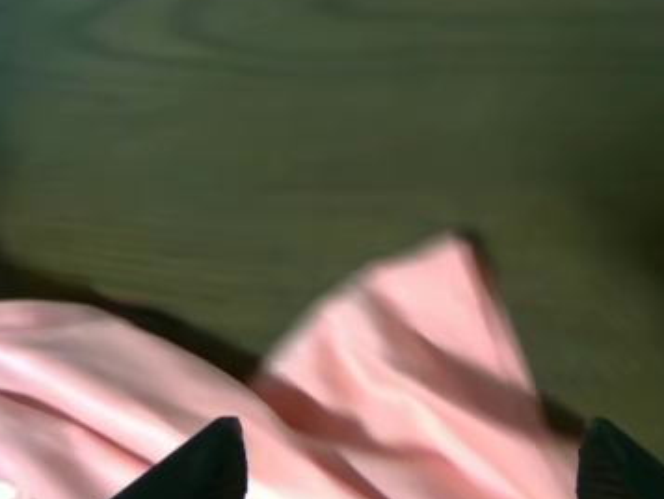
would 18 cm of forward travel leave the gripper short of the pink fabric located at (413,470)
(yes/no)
No
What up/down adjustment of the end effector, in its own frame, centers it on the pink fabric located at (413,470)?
11.1 cm down
